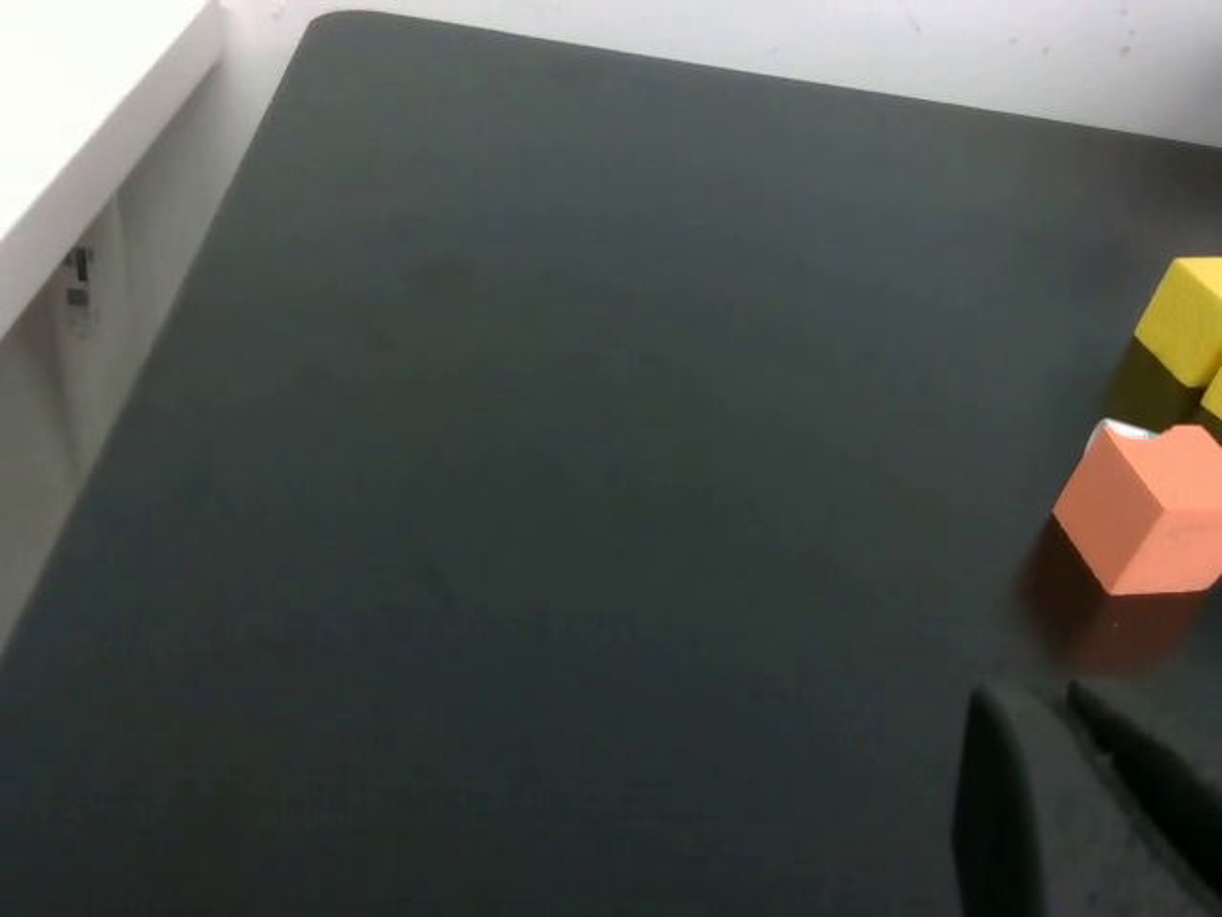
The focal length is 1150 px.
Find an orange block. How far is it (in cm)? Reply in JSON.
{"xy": [1138, 507], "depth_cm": 31.9}
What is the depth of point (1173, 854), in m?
0.080
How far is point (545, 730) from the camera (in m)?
0.265
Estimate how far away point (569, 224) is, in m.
0.458
